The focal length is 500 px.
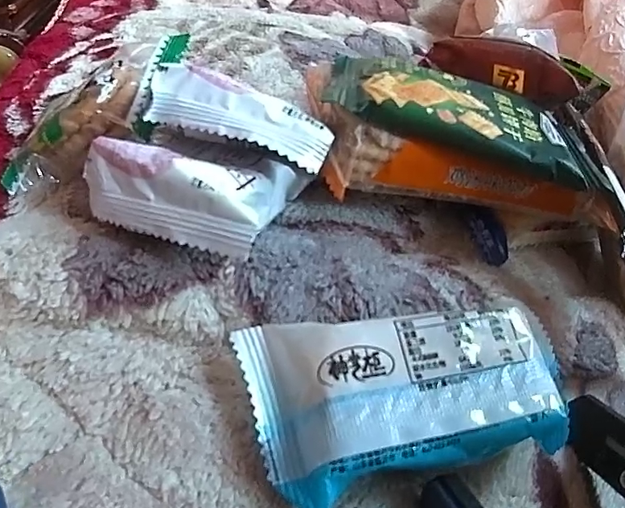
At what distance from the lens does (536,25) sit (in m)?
0.345

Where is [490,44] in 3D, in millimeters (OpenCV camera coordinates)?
(73, -84, 176)

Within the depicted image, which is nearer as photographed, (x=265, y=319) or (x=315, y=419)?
(x=315, y=419)

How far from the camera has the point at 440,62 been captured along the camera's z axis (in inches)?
7.22

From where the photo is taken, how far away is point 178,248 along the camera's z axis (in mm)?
133

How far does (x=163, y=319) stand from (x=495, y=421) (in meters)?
0.086

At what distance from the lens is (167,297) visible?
0.124 meters

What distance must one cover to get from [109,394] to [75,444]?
0.016m

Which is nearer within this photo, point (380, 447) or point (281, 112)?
point (380, 447)

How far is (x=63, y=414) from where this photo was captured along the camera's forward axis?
0.353ft

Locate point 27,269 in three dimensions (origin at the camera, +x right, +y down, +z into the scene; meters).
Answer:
(-0.081, 0.002, 0.125)

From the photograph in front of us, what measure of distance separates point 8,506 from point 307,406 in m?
0.076

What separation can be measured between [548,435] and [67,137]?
173 millimetres

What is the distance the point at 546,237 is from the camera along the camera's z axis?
0.191 meters

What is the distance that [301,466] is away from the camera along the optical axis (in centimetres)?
9.8

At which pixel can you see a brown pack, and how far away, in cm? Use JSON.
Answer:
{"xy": [499, 69], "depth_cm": 17.5}

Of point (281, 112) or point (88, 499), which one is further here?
point (281, 112)

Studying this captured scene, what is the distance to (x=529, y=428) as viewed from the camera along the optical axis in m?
0.104
